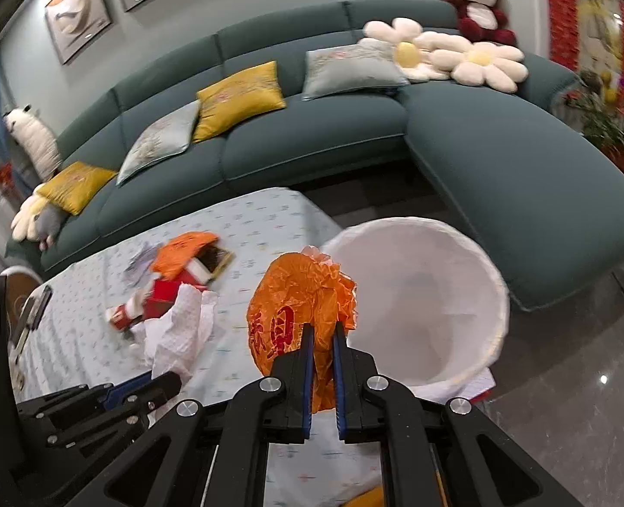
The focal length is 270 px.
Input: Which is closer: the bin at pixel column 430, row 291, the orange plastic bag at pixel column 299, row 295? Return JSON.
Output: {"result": "orange plastic bag"}
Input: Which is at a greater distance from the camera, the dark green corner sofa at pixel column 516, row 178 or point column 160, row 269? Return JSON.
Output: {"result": "dark green corner sofa at pixel column 516, row 178"}
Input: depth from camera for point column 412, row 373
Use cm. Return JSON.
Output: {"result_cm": 42.4}
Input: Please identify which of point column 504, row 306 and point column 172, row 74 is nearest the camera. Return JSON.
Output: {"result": "point column 504, row 306"}
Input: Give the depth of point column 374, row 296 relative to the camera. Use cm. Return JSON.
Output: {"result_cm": 46.5}
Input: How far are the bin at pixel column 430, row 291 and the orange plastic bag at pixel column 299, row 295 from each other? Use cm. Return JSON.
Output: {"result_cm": 37.2}
